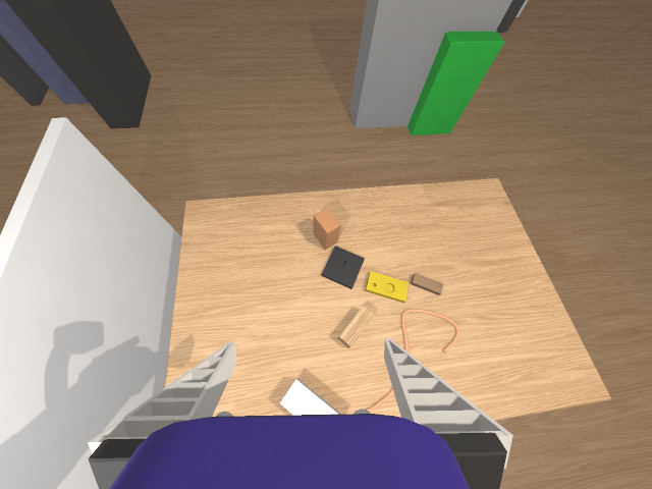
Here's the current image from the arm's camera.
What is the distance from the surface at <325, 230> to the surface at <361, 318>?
176 mm

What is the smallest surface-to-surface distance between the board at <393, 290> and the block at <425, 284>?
7 mm

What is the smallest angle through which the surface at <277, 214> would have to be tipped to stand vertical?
90°

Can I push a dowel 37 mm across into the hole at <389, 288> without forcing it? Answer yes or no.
no

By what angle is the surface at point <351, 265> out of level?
1°

